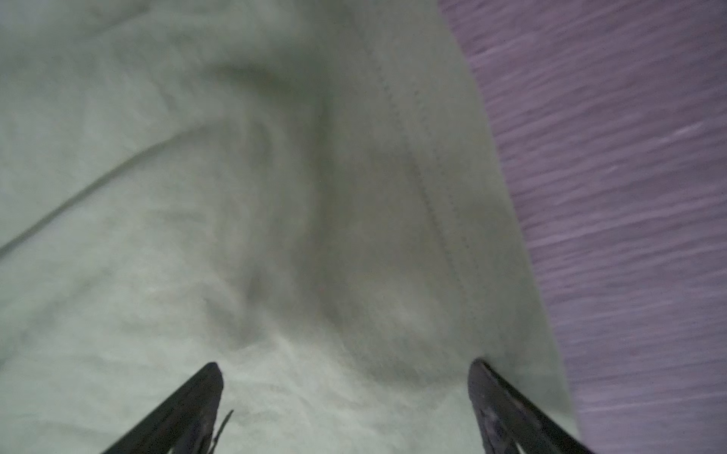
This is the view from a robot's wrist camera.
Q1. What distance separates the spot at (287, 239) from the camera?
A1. 9.2 centimetres

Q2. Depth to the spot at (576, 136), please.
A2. 7.1 centimetres

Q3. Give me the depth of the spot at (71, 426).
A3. 13.7 centimetres

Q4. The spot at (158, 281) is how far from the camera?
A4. 10.1 centimetres

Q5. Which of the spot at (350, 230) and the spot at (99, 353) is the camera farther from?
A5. the spot at (99, 353)

